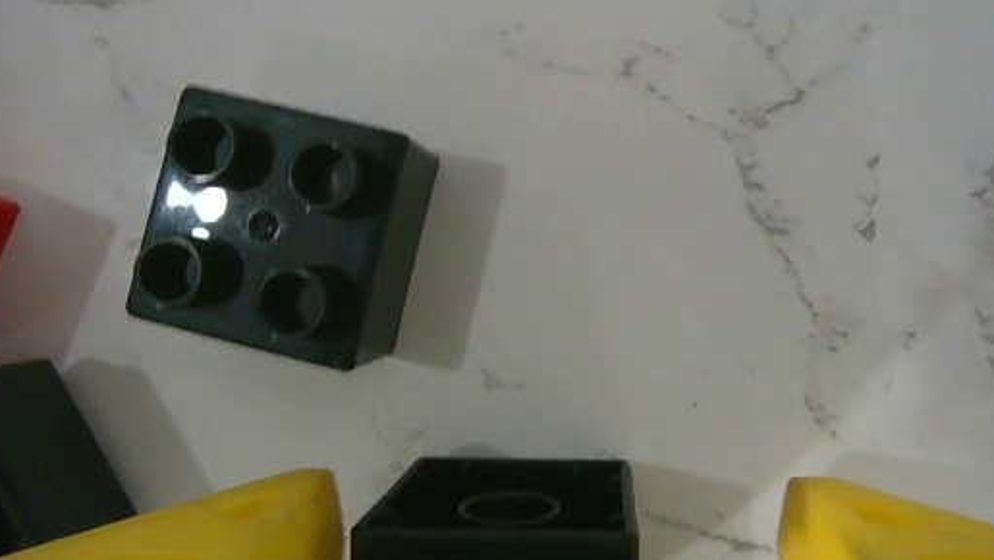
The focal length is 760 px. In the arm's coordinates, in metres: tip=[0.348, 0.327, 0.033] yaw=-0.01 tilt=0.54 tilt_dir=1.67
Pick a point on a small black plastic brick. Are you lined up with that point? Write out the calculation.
Small black plastic brick: at (284, 223)
Where the gripper would land: (562, 513)
Offset right in the image ≈ -0.035 m
Offset up in the image ≈ 0.036 m
Image right, in the arm's axes = (cos(yaw), sin(yaw)) = (cos(-0.01), sin(-0.01)) = (1.000, -0.010)
Image up, in the arm's axes = (-sin(yaw), cos(yaw)) = (0.010, 1.000)
Move = offset right × image right + offset up × image up = -0.035 × (1.000, -0.010) + 0.036 × (0.010, 1.000) = (-0.035, 0.036) m
Goal = tip + move = (0.348, 0.327) + (-0.035, 0.036) = (0.313, 0.363) m
Length of the move = √((-0.035)² + 0.036²) = 0.050 m
Lined up (within 0.02 m)? 0.050 ≥ 0.02, so no
